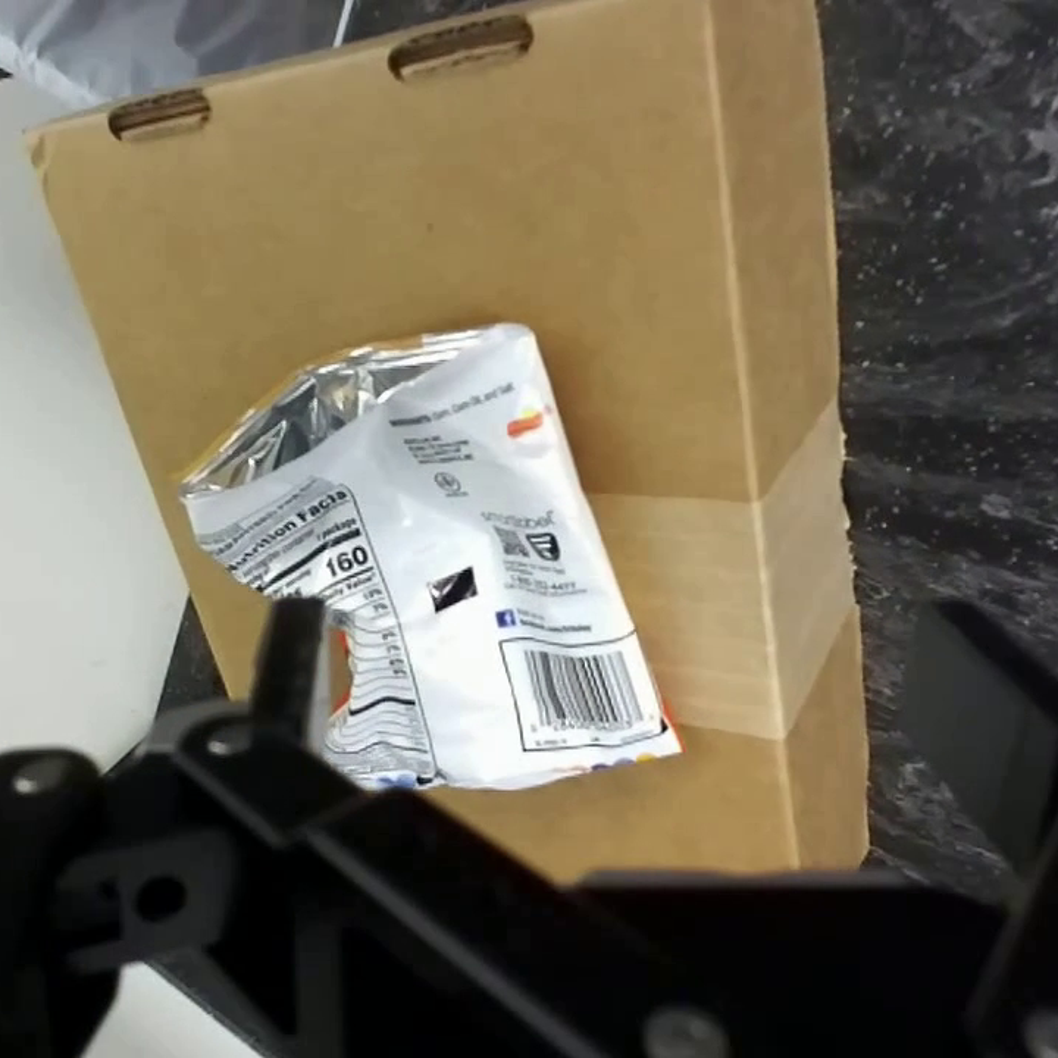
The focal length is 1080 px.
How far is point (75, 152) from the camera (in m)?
0.322
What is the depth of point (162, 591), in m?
0.681
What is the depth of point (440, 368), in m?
0.269
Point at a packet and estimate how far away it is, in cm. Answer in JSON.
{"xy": [384, 497], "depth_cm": 29.6}
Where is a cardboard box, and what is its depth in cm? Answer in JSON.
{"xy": [547, 166], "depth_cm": 25.2}
